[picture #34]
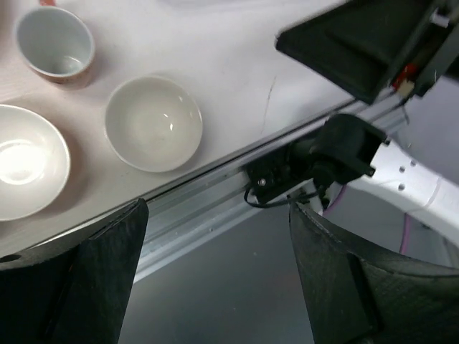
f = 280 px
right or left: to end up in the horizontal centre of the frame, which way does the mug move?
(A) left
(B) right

(B)

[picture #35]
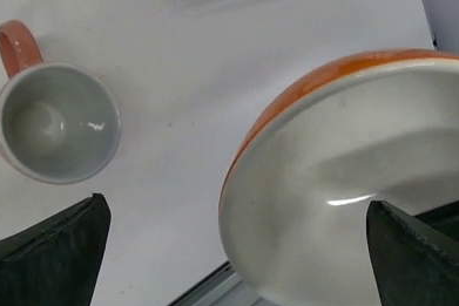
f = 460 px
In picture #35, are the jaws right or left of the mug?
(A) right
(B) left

(A)

